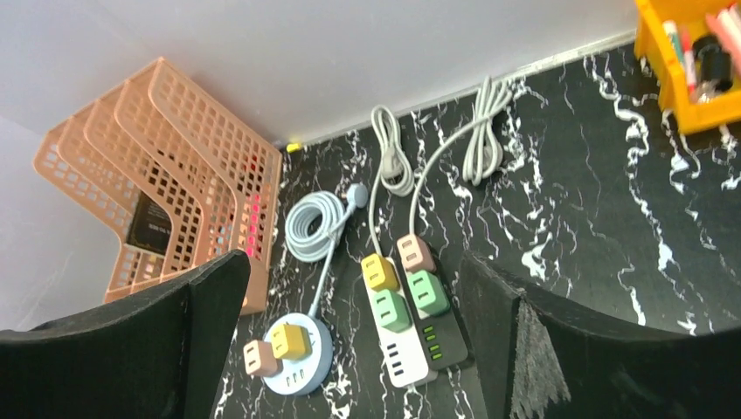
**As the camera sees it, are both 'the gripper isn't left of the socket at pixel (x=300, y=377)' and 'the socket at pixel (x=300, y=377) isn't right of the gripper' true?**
yes

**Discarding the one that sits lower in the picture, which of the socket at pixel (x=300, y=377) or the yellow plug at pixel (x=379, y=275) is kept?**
the yellow plug

